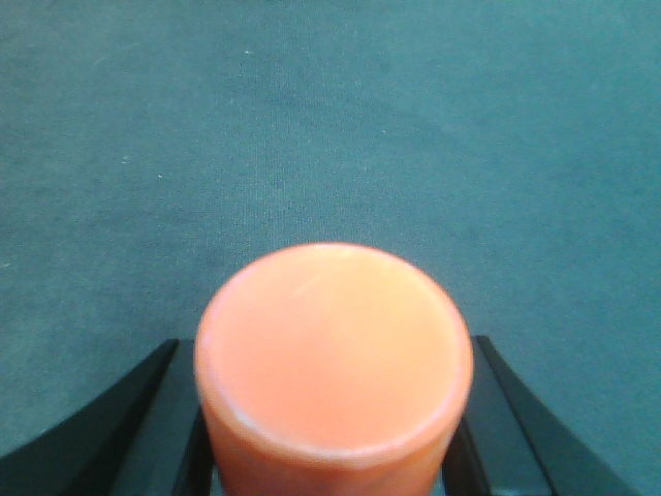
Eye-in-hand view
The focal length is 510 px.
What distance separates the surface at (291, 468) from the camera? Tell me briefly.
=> The distance between the lens and the surface at (291, 468) is 6.9 cm.
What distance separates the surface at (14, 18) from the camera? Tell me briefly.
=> The distance between the lens and the surface at (14, 18) is 55.8 cm.
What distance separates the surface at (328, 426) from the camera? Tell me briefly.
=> The distance between the lens and the surface at (328, 426) is 7.0 cm.
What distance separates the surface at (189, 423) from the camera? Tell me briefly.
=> The distance between the lens and the surface at (189, 423) is 8.3 cm.
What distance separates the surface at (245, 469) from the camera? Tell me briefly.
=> The distance between the lens and the surface at (245, 469) is 7.5 cm.
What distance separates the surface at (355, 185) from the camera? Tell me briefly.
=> The distance between the lens and the surface at (355, 185) is 43.6 cm.
